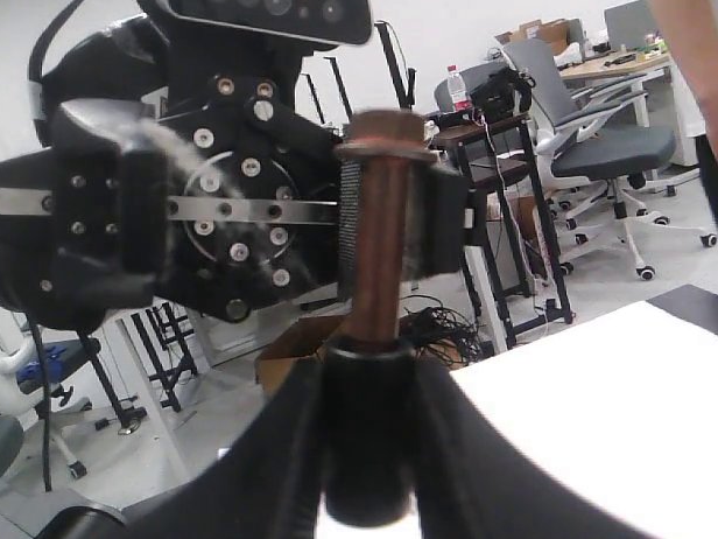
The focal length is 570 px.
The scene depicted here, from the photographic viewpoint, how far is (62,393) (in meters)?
2.62

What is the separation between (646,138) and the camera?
2511 mm

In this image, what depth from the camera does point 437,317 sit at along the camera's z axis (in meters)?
2.26

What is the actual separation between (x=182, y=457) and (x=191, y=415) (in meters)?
0.50

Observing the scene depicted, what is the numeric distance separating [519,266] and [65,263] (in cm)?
250.2

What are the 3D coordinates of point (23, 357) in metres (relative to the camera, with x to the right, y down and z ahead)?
(-1.333, 0.348, 2.326)

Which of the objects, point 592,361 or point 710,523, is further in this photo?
point 592,361

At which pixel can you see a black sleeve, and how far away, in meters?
(365, 439), 0.106 meters

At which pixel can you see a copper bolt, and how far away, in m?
[377,214], 0.106 m

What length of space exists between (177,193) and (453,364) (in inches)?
75.25

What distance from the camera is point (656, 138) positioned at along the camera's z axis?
2458 millimetres

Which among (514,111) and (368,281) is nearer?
(368,281)

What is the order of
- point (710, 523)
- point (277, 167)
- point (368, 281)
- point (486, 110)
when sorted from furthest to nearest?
point (486, 110), point (710, 523), point (277, 167), point (368, 281)

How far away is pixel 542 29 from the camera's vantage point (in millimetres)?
4395

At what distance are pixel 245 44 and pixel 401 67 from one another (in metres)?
2.08

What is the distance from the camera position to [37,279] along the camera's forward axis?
0.16m

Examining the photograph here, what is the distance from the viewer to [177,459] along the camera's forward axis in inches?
81.26

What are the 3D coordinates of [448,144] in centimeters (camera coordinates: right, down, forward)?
(32.0, -45.0, 203.0)

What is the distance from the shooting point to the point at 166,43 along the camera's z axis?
192 mm
